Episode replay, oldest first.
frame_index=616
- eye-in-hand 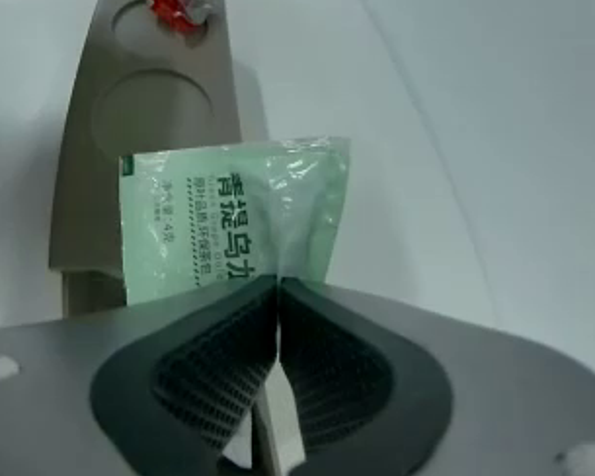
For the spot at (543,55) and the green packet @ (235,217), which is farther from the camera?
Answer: The spot at (543,55) is farther.
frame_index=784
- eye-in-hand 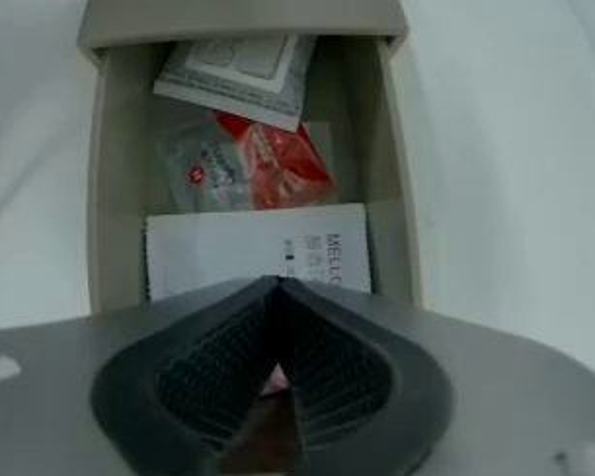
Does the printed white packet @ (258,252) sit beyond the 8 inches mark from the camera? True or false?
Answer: false
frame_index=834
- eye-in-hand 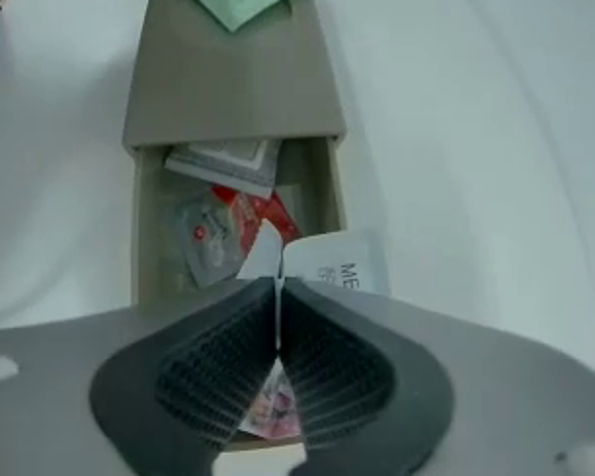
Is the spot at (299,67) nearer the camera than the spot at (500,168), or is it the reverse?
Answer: Going with the spot at (299,67).
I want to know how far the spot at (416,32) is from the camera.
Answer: Looks like 9.9 inches.
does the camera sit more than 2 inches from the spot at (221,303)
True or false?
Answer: true
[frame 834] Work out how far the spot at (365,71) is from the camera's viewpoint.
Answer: Approximately 9.3 inches.
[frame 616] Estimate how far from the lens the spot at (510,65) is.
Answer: It's roughly 8.9 inches from the lens.
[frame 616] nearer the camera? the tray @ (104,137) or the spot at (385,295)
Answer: Going with the tray @ (104,137).
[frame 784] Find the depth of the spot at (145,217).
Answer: Its depth is about 5.2 inches.
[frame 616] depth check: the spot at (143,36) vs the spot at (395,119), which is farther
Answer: Probably the spot at (395,119).
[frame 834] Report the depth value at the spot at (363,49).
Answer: About 9.4 inches.
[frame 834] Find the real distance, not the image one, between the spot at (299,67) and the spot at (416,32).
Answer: I'd say 8.0 inches.
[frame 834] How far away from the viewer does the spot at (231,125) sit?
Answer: 5.5 inches from the camera.
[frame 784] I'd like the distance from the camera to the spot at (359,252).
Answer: Approximately 5.5 inches.
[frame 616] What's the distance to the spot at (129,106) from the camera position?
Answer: I'd estimate 6.5 inches.
